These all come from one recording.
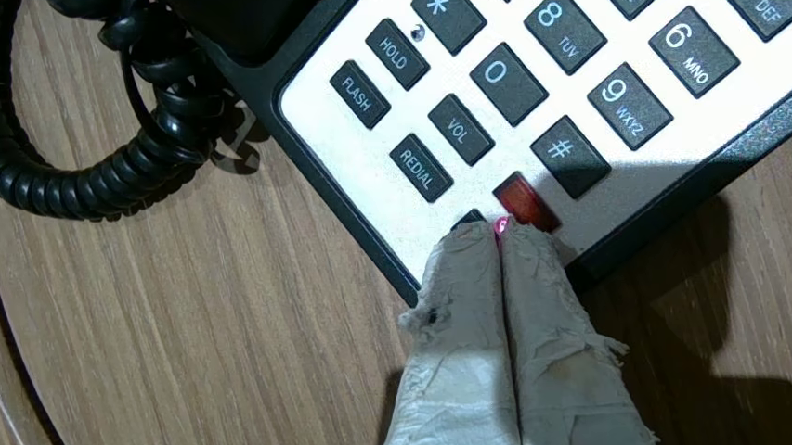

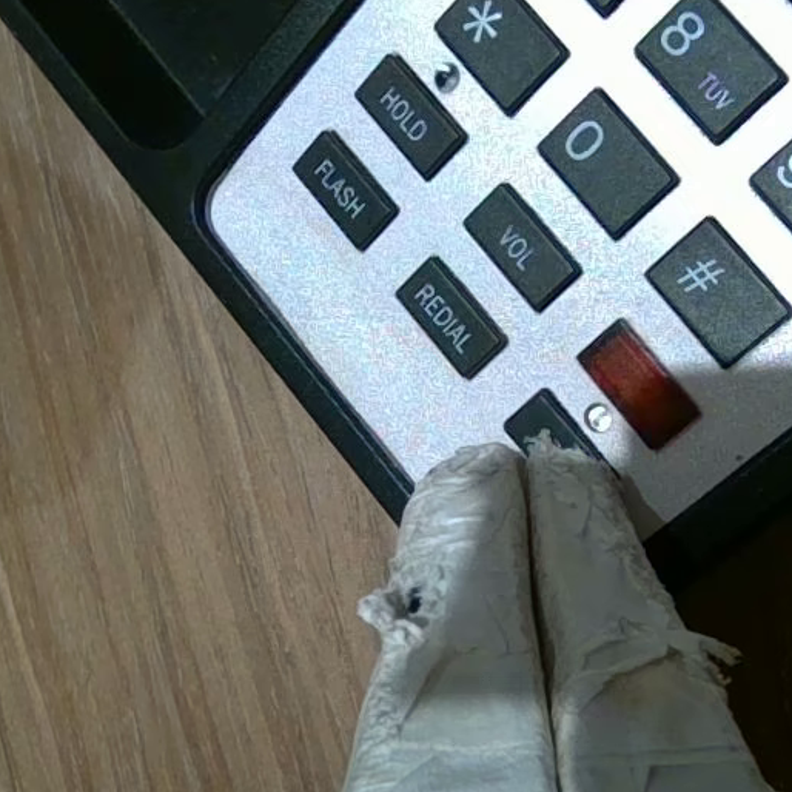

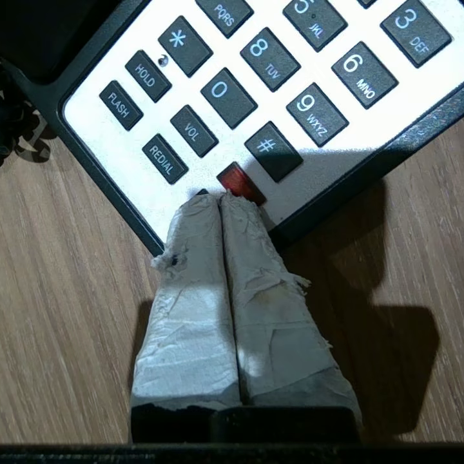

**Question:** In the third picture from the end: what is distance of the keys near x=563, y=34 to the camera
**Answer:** 119 mm.

